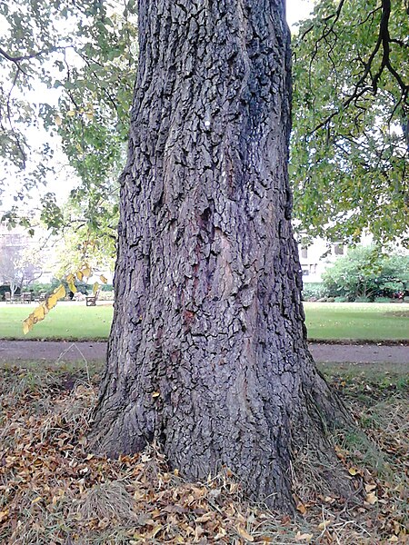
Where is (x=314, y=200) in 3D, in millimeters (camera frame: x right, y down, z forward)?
(1796, -1185, 7781)

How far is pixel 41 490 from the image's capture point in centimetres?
254

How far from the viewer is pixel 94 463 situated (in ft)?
8.99

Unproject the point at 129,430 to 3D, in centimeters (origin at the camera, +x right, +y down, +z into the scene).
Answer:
(-44, 93, 281)

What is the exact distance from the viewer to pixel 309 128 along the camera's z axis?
7.41 m

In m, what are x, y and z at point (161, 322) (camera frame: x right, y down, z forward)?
(-0.25, 0.29, 2.77)

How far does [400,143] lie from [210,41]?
8.01 metres

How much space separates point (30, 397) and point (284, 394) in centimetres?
232

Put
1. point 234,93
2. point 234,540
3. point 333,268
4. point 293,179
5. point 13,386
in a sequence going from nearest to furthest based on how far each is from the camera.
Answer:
point 234,540 < point 234,93 < point 13,386 < point 293,179 < point 333,268

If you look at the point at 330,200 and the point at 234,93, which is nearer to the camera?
the point at 234,93

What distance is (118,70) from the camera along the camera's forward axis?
677cm

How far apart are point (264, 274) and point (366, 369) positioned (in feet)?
11.8

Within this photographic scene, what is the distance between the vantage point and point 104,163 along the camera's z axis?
7363 mm

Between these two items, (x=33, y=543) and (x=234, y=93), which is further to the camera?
(x=234, y=93)

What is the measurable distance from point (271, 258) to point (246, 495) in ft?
4.23

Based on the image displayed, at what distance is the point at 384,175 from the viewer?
8820mm

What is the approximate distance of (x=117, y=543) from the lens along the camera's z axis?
86.0 inches

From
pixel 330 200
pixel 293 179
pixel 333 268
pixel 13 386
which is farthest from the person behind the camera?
pixel 333 268

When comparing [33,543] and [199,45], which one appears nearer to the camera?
[33,543]

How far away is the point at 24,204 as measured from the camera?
8.85m

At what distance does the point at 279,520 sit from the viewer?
2.38 m

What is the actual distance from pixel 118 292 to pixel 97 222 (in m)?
4.76

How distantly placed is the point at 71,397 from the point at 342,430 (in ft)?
6.67
